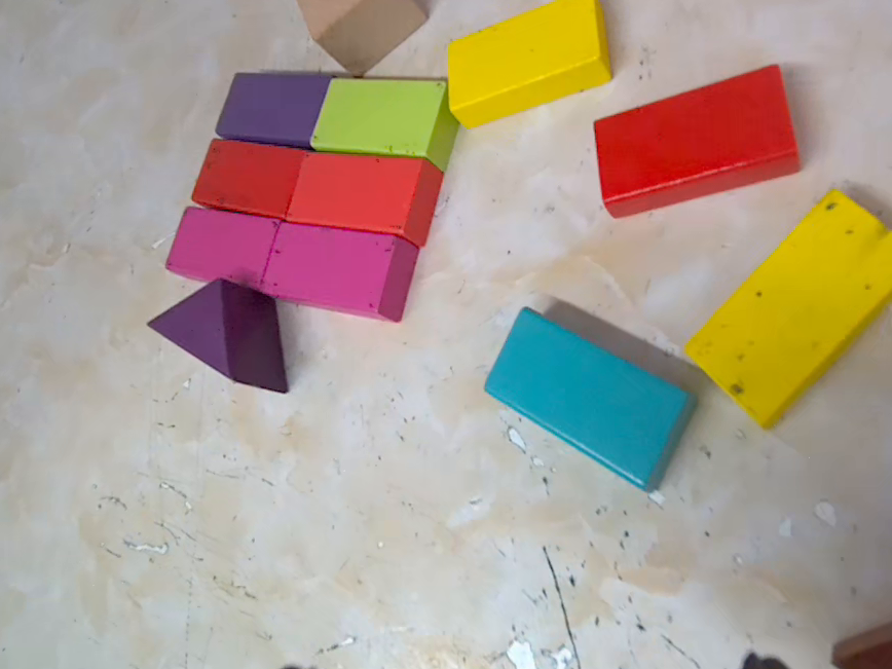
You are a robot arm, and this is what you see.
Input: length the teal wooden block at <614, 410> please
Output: 62 mm
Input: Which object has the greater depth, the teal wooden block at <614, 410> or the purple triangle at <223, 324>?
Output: The purple triangle
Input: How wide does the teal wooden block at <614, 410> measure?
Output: 28 mm
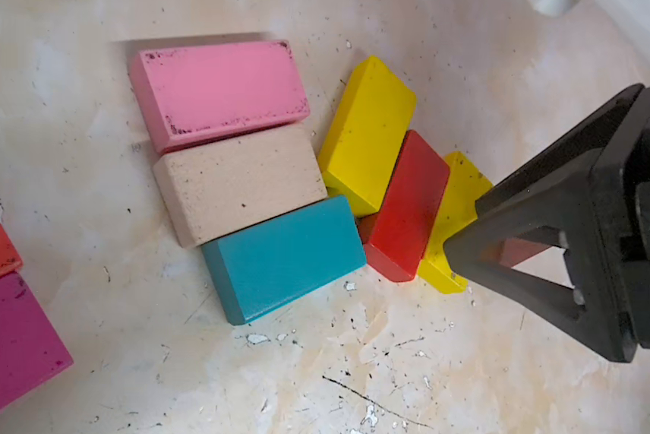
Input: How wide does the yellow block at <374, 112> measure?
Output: 33 mm
